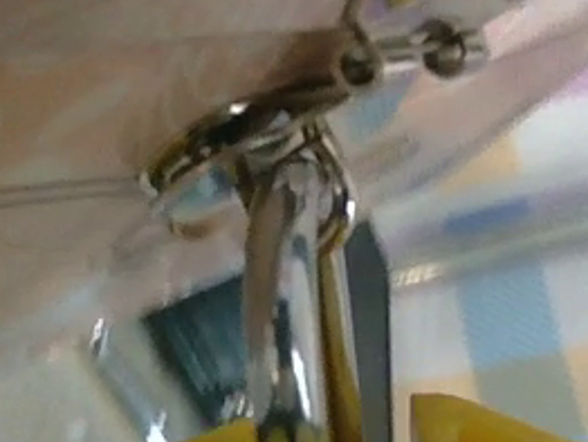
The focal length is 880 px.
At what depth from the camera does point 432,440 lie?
0.270 ft

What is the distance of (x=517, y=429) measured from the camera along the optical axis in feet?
0.27

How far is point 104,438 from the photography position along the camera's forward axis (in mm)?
335

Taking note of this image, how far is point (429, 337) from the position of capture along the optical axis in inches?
35.07

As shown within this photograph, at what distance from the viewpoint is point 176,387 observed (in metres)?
0.39

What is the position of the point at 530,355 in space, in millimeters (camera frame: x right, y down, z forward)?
(225, 126, 843)

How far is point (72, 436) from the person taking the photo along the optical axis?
31.6 cm

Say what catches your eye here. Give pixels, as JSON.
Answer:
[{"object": "padlock", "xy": [288, 337]}]

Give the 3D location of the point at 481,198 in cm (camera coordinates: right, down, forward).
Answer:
(18.5, -2.3, 86.3)

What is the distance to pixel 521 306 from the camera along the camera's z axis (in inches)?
34.36

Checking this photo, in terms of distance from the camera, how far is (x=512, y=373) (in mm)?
840
